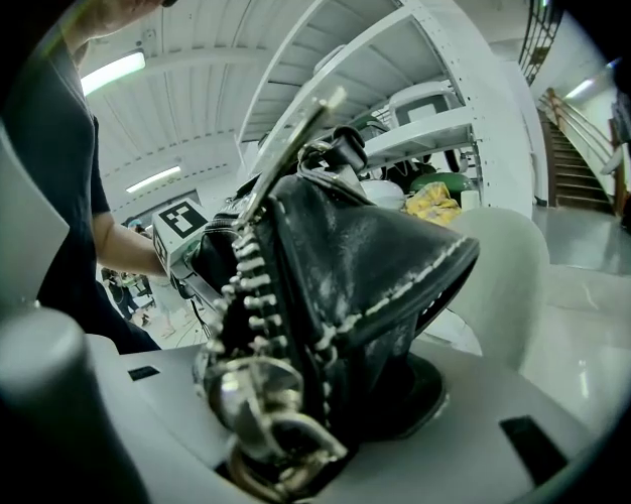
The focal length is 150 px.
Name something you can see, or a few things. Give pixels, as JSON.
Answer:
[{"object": "metal ring", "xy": [261, 413]}]

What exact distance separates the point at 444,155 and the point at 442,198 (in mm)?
576

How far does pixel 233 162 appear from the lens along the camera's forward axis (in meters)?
3.793

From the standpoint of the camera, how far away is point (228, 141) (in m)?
2.776

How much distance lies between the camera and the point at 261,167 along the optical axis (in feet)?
4.853

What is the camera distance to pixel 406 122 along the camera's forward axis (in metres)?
0.506

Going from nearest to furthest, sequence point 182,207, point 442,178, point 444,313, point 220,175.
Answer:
1. point 182,207
2. point 444,313
3. point 442,178
4. point 220,175

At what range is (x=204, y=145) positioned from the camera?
246.5 centimetres

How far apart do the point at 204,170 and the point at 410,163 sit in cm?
489.2

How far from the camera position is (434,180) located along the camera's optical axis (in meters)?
0.526

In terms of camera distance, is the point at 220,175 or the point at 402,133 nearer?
the point at 402,133

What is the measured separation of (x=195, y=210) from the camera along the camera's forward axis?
0.615 ft

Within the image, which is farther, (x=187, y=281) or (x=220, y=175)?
(x=220, y=175)

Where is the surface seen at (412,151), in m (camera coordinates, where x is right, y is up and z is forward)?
(0.644, 0.668, 0.806)

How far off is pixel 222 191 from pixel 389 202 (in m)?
4.592

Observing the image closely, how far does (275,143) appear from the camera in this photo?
1.063 metres

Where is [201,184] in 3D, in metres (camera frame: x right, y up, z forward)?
(-3.204, 1.883, 3.506)

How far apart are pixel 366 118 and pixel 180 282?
1.071 m
